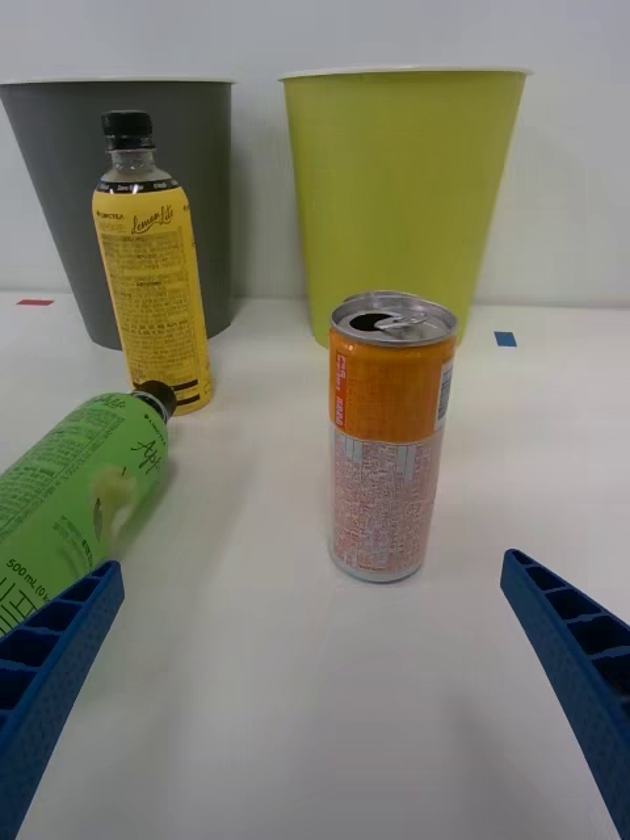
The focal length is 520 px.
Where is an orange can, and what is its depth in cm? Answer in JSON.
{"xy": [390, 372], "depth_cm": 19.5}
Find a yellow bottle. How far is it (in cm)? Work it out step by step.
Pixel: (143, 226)
Edge pixels: (123, 110), (178, 414)
Span in the image = √((178 - 123)² + (414 - 110)²) = 309 px
Real span ≈ 20.6 cm
Depth = focal length × real span / span in the image = 520 × 20.6 / 309 = 34.7 cm
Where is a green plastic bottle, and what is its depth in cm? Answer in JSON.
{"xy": [66, 505], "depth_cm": 23.2}
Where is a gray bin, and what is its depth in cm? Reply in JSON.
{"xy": [62, 141], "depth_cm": 39.8}
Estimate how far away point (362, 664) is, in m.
0.23
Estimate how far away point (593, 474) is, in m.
0.34
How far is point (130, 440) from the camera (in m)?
0.28
